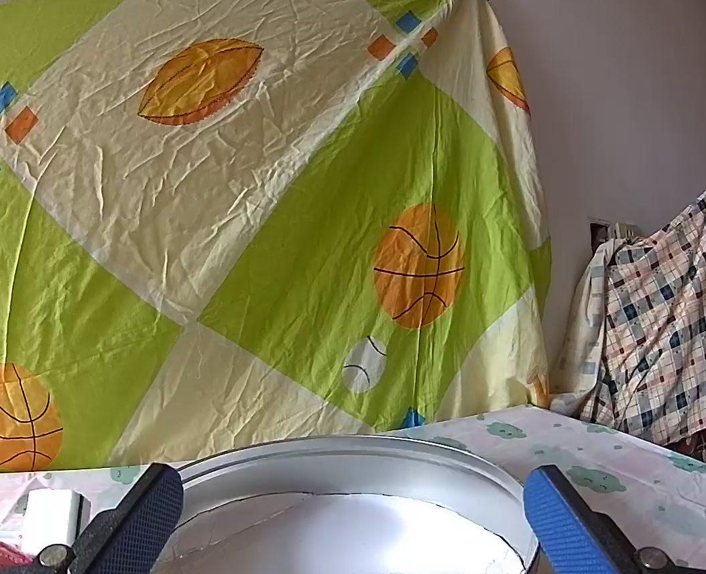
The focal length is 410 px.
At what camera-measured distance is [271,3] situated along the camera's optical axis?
463 mm

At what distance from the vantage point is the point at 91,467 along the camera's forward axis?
402 mm

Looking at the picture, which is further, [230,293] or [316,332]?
[316,332]

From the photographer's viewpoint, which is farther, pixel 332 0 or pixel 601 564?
pixel 332 0

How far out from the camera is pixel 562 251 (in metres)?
0.652

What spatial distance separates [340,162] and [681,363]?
62.5 centimetres

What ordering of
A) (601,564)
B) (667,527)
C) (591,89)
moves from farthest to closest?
(591,89) > (667,527) > (601,564)

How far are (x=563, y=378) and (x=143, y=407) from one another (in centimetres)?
63.1

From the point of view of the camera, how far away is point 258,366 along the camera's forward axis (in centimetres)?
48.3

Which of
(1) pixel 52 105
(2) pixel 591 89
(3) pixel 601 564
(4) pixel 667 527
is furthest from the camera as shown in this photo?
(2) pixel 591 89

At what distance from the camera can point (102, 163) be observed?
0.390m

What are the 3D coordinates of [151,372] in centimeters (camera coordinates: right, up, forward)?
(-23.1, -9.2, 42.5)

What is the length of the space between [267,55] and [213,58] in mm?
68

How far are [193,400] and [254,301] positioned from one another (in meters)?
0.140

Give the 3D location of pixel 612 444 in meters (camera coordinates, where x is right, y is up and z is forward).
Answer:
(0.313, -0.176, 0.395)

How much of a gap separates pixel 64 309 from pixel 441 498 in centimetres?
43.1

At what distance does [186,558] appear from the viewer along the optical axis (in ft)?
0.787

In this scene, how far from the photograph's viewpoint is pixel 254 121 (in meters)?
0.455

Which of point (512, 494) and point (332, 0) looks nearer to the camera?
point (512, 494)

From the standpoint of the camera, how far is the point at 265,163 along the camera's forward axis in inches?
18.23

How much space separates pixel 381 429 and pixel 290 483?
0.206 meters

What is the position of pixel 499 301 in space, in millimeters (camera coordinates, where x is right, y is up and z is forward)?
(208, -16, 560)

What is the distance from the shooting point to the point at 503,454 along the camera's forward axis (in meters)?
0.418
